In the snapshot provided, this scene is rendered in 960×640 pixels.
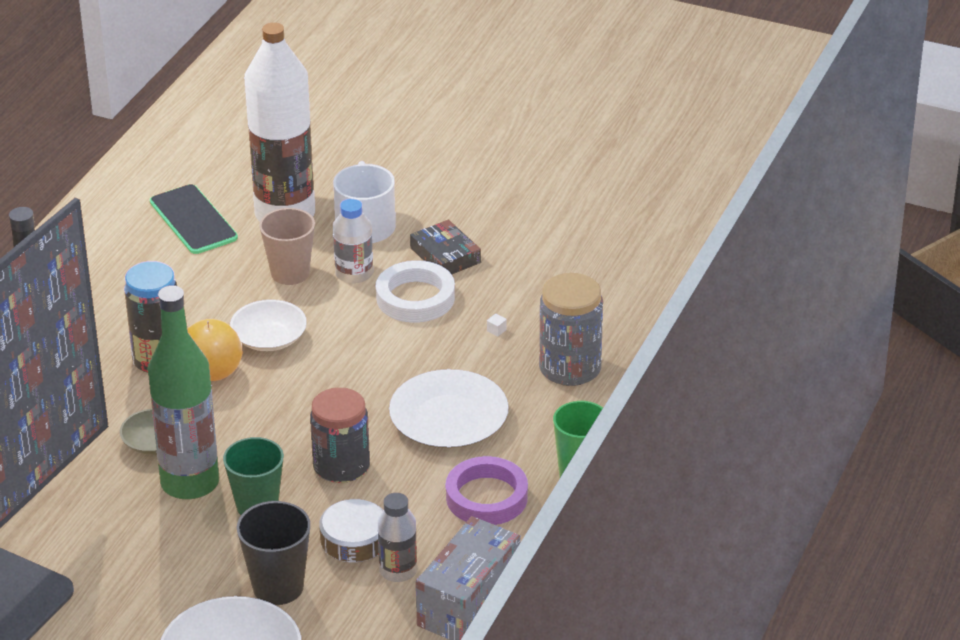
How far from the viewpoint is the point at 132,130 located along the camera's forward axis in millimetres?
3958

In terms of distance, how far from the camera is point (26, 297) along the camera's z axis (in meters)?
3.023

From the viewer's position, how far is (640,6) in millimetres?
4227

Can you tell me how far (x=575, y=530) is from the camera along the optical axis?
2.915 metres

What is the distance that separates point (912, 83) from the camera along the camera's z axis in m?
4.106

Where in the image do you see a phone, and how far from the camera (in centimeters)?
(193, 219), 376.4 centimeters

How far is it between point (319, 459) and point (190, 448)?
16.8 centimetres

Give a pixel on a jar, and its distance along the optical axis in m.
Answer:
(571, 329), 3.411 m

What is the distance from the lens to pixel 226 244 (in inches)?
146.85

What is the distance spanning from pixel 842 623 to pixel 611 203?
2.657 feet

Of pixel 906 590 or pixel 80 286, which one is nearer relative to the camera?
pixel 80 286

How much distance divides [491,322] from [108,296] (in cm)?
54.0

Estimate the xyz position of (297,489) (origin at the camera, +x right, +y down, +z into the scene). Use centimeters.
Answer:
(-23.2, 21.6, 332.1)

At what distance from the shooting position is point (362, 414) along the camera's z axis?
328.1 cm

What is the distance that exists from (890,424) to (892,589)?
0.406 metres

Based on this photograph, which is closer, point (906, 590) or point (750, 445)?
point (750, 445)

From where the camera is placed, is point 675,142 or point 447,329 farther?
point 675,142

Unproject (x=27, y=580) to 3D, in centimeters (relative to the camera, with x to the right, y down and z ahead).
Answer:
(-55.1, 31.7, 318.0)

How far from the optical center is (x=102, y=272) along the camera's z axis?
3680mm
